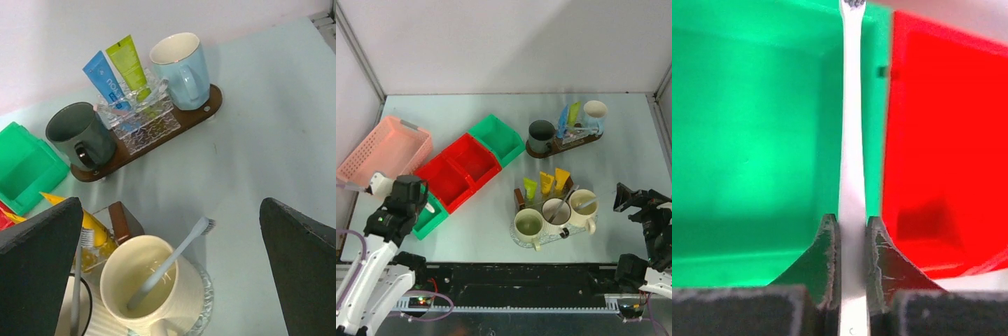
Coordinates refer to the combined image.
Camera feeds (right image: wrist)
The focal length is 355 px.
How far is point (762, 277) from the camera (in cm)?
21.8
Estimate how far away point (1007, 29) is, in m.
0.34
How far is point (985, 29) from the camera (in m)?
0.33
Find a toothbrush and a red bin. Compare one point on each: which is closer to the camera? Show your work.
Toothbrush: pixel (850, 114), depth ≈ 14.0 cm
Red bin: pixel (954, 131), depth ≈ 30.1 cm
Compare the depths: 14.0 < 30.1
Closer to the camera: toothbrush
